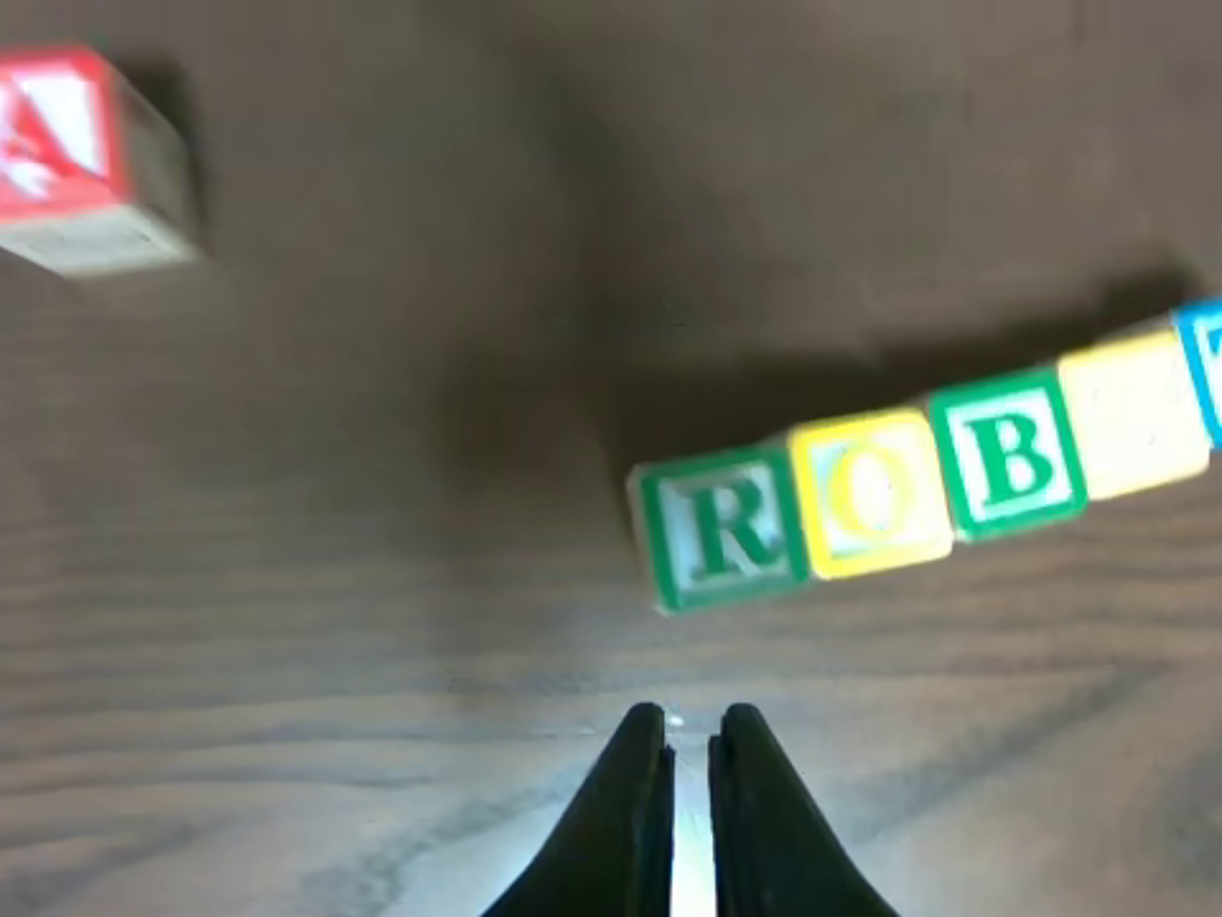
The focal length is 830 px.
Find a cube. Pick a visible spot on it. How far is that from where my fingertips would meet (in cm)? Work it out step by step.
Where the fingertips would meet: at (676, 753), depth ≈ 9.5 cm
Cube: at (52, 154), depth ≈ 14.8 cm
Ahead = object depth − fingertip depth = 14.8 − 9.5 = 5.3 cm
Right of the fingertips ≈ -11.4 cm
Down from the fingertips ≈ -8.9 cm
Total distance = √(ahead² + right² + down²) = √(5.3² + (-11.4)² + (-8.9)²) = 15.4 cm
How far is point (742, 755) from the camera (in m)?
0.082
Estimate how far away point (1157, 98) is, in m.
0.216
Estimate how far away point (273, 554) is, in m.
0.177
